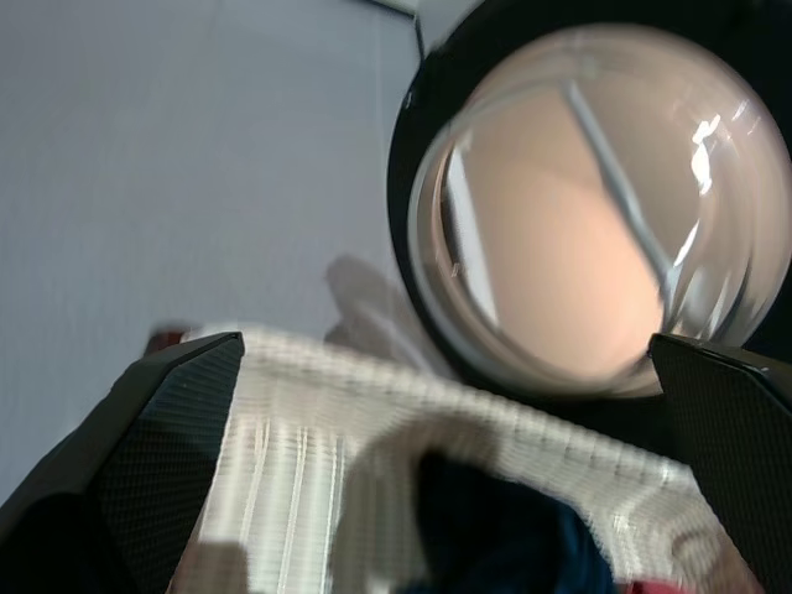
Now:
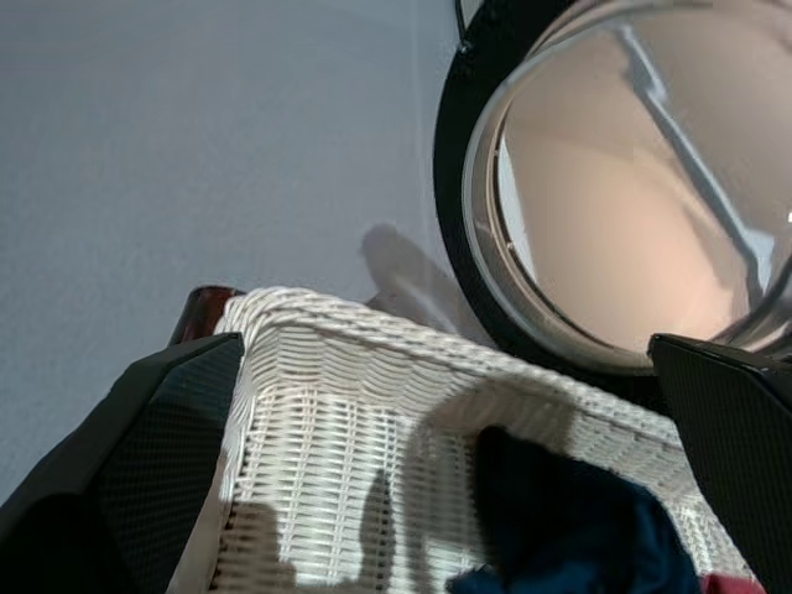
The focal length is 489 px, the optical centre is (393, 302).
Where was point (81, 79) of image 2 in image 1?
[47, 111]
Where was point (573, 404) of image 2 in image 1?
[503, 431]
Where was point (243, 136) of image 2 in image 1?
[210, 168]
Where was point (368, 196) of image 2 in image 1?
[332, 225]
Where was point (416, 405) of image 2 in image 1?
[361, 432]
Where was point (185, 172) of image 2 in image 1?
[151, 203]
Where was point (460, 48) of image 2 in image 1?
[411, 97]
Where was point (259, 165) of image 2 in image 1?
[225, 195]
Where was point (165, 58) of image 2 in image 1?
[133, 91]
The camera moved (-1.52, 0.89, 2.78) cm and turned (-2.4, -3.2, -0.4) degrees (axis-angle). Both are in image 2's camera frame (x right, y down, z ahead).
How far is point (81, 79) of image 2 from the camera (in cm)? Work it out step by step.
Match in image 1: (47, 111)
Lens distortion: small
Corrected for the turn = (47, 111) rotated by (2.4, 3.2, 0.4) degrees = (82, 92)
Disparity in y = 92 - 79 = 13 px
Pixels from centre = 92 - 302 = -210 px
Depth = (focal length * move down - pixels from centre * move ahead) / disparity = (489 * 0.89 - (-210) * 2.78) / 13 = (435.21 - (-583.8)) / 13 = 1019.01 / 13 = 78.4 cm
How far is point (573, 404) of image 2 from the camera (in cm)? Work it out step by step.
Match in image 1: (503, 431)
Lens distortion: small
Corrected for the turn = (503, 431) rotated by (2.4, 3.2, 0.4) degrees = (530, 412)
Disparity in x = 530 - 573 = -43 px
Pixels from centre = 530 - 393 = 137 px
Depth = (focal length * move right - pixels from centre * move ahead) / disparity = (489 * (-1.52) - 137 * 2.78) / (-43) = (-743.28 - 380.86) / (-43) = -1124.14 / (-43) = 26.1 cm
